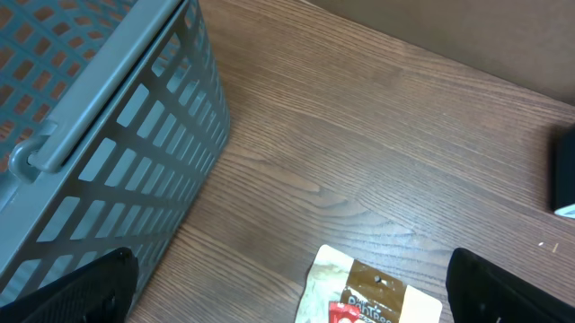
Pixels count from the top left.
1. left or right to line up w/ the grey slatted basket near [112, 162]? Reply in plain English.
Relative to the end effector, the grey slatted basket near [112, 162] falls on the left.
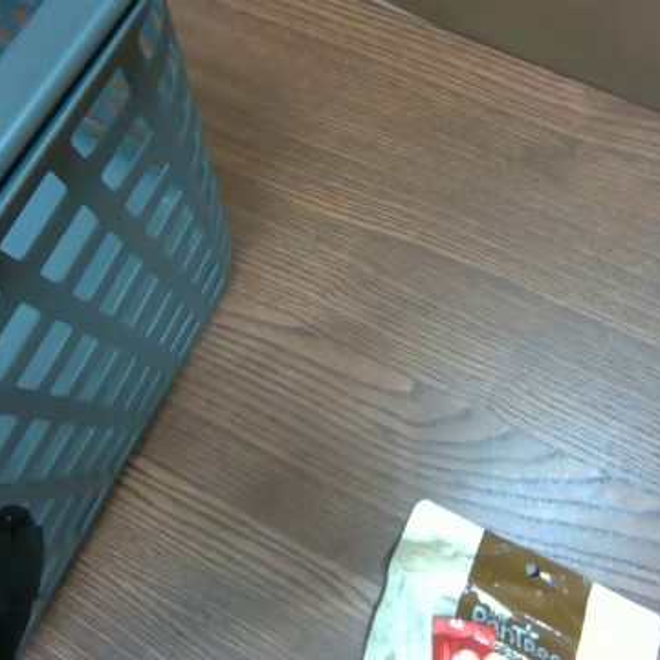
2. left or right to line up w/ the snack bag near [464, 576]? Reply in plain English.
Relative to the end effector, the snack bag near [464, 576] falls on the right.
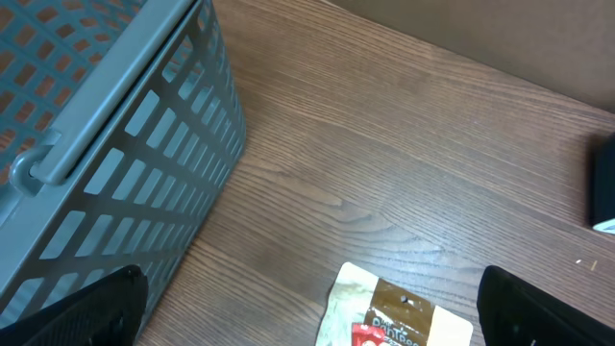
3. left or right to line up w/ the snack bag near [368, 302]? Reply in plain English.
Relative to the end effector, the snack bag near [368, 302] falls on the right.
